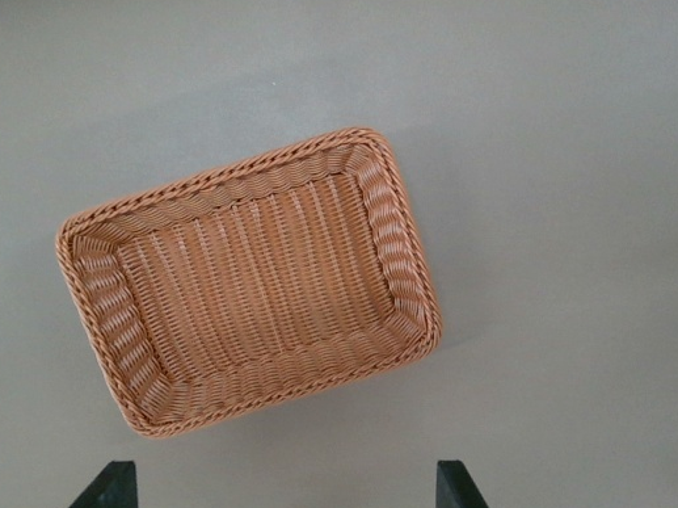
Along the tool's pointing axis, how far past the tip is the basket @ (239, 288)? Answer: The forward offset of the basket @ (239, 288) from the gripper's fingertips along the gripper's axis is 15.7 in.
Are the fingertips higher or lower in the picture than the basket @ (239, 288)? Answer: The fingertips are lower in the picture.
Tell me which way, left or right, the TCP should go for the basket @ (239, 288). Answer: Compared with the jaws, the basket @ (239, 288) is off to the left.
